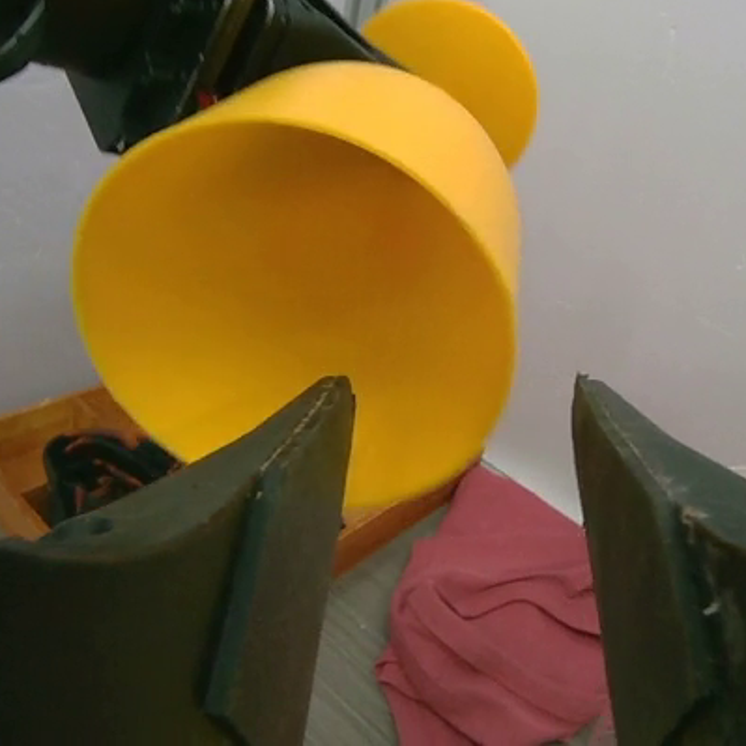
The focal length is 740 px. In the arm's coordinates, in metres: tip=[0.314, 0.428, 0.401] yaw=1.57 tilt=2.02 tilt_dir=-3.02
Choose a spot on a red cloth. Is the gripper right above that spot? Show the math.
Red cloth: at (490, 660)
Going straight down, the gripper lands at: (456, 404)
Error right in the image ≈ 0.099 m
Error up in the image ≈ 0.232 m, after correcting for the viewing angle (in raw pixels, the point is below the landing spot)
Image right, in the arm's axes = (cos(yaw), sin(yaw)) = (cos(1.57), sin(1.57)) = (0.001, 1.000)
Image up, in the arm's axes = (-sin(yaw), cos(yaw)) = (-1.000, 0.001)
Move = error right × image right + error up × image up = 0.099 × (0.001, 1.000) + 0.232 × (-1.000, 0.001) = (-0.232, 0.099) m
Target = tip + move = (0.314, 0.428) + (-0.232, 0.099) = (0.082, 0.527) m
Length of the move = √((-0.232)² + 0.099²) = 0.252 m
Lined up (within 0.02 m)? 0.252 ≥ 0.02, so no
